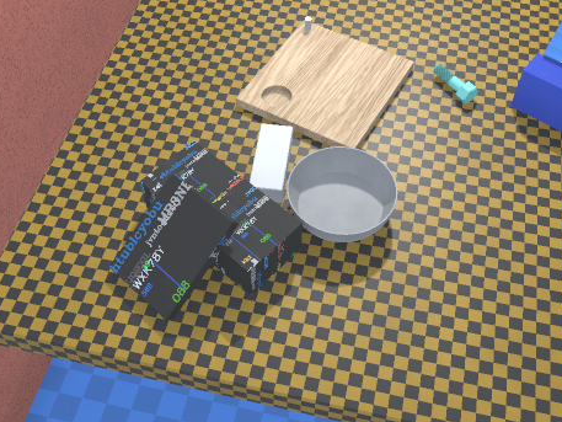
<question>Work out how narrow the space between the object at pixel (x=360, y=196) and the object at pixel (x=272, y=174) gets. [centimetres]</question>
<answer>0.6 cm</answer>
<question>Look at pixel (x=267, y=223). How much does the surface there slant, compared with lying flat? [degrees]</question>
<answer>0°</answer>
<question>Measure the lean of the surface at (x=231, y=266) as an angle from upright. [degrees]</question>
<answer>1°</answer>
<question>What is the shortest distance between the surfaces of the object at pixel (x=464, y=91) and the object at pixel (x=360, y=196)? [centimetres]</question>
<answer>13.9 cm</answer>
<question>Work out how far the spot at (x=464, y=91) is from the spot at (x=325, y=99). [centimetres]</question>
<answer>14.4 cm</answer>
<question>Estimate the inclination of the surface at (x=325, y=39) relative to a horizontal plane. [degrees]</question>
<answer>0°</answer>
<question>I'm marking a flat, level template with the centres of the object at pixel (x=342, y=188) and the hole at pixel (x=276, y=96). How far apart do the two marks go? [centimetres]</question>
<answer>14.9 cm</answer>
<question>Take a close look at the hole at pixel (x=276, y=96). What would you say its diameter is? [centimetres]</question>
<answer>3.2 cm</answer>
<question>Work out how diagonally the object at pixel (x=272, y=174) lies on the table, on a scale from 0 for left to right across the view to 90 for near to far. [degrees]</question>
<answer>82°</answer>
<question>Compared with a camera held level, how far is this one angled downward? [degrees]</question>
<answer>55°</answer>
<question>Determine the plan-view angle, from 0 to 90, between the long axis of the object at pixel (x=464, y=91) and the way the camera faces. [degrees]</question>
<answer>34°</answer>
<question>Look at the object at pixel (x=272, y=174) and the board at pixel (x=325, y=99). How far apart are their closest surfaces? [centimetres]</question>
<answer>1.2 cm</answer>
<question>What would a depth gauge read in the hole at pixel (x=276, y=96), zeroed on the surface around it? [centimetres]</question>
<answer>0.7 cm</answer>
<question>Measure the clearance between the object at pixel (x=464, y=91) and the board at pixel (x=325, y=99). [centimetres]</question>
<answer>2.3 cm</answer>
